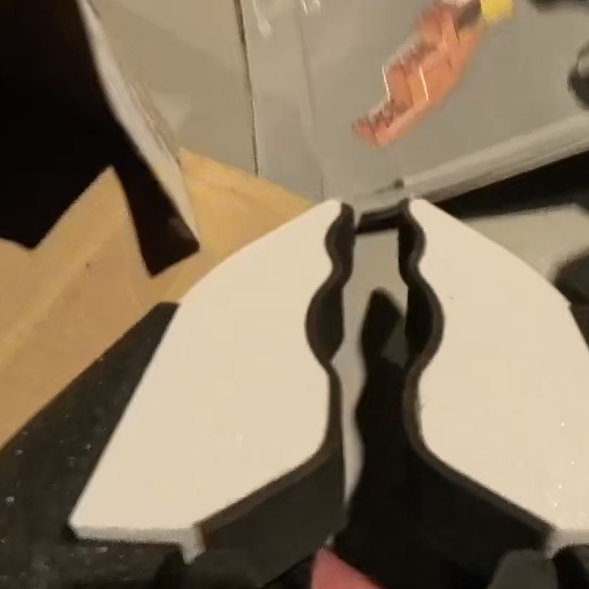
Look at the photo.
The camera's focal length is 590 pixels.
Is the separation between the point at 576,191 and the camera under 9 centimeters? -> No.
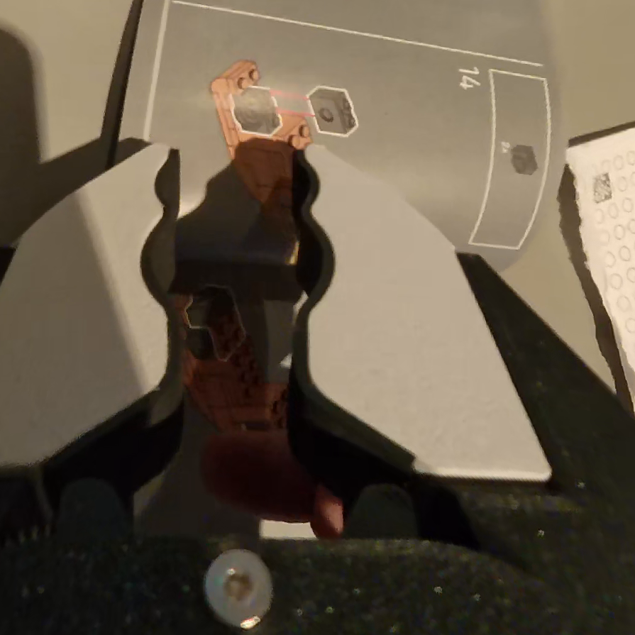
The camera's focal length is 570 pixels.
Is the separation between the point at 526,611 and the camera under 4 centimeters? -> No.
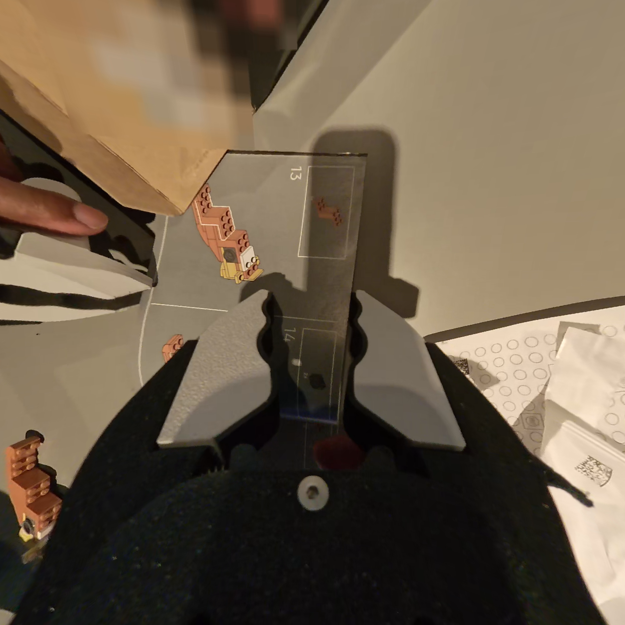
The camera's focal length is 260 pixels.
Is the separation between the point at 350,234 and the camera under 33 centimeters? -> Yes.
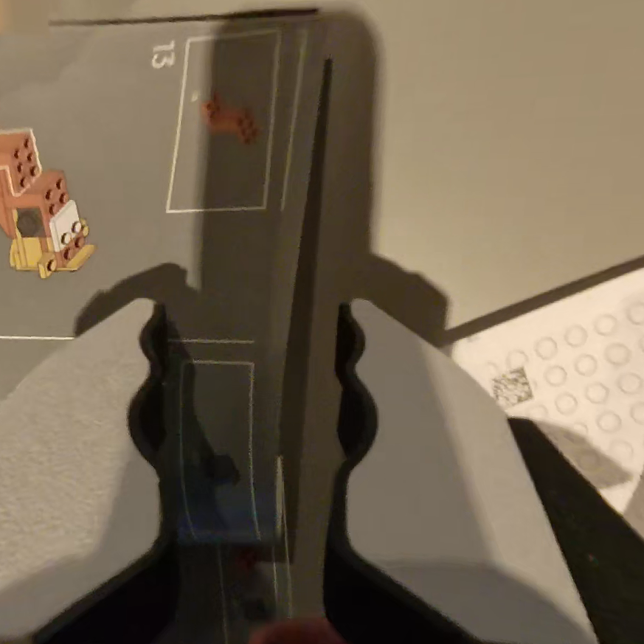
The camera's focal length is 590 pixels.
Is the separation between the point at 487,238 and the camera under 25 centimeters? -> Yes.
